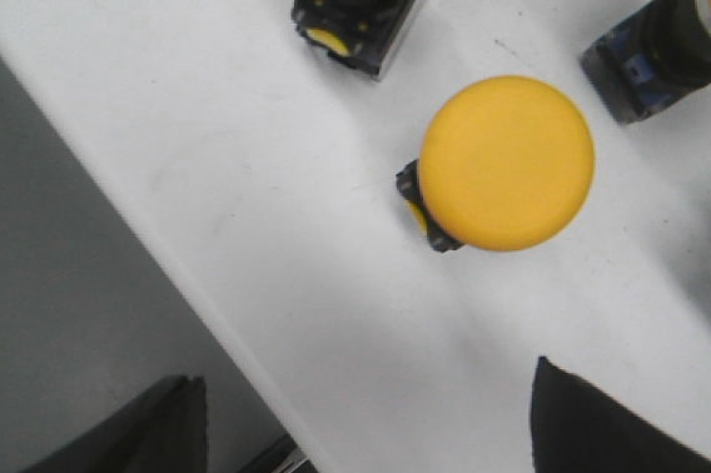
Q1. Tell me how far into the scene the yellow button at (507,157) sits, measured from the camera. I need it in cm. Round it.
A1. Around 13 centimeters.

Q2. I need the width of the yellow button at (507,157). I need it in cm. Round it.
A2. Somewhere near 4 centimeters.

